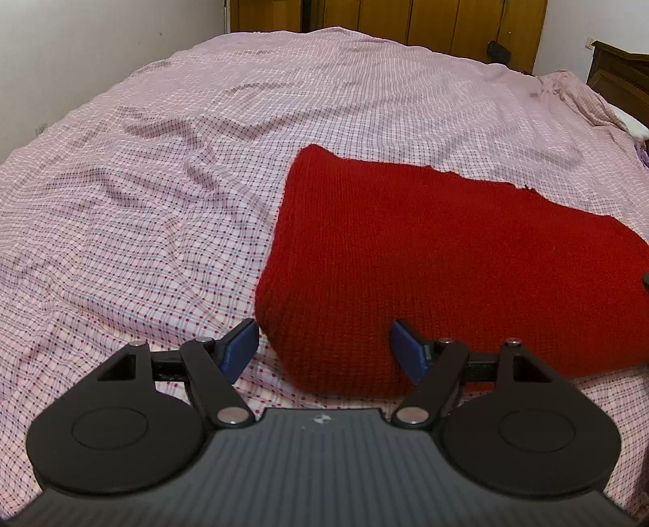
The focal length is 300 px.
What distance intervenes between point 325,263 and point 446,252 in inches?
3.21

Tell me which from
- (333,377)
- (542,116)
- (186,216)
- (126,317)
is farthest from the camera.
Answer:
(542,116)

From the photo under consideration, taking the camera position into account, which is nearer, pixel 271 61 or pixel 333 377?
pixel 333 377

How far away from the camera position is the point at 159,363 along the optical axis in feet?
0.284

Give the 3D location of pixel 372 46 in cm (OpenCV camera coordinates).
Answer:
(17.2, -77.0, 88.3)

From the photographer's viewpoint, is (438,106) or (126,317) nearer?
(126,317)

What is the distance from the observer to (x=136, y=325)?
172 mm

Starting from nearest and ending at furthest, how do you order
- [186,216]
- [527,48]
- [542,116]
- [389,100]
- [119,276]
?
1. [119,276]
2. [186,216]
3. [389,100]
4. [542,116]
5. [527,48]

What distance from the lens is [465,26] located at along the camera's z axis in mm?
1765

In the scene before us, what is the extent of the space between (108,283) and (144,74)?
0.764m

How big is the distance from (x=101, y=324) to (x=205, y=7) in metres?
3.223

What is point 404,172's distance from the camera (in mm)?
285

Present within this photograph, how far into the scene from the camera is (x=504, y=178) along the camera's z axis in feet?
1.074

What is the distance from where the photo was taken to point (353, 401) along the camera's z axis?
6.10 inches

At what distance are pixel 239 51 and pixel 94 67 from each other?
1.413 m

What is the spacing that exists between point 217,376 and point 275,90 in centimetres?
50.2

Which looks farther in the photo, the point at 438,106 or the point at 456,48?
the point at 456,48

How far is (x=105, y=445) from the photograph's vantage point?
42mm

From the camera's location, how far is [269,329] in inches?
6.14

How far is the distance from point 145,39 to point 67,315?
2.432 metres

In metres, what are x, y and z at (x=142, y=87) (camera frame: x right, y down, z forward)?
(-0.427, -0.408, 0.532)

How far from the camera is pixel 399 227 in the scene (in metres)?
0.211

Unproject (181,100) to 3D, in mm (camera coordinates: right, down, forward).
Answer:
(-244, -275, 424)
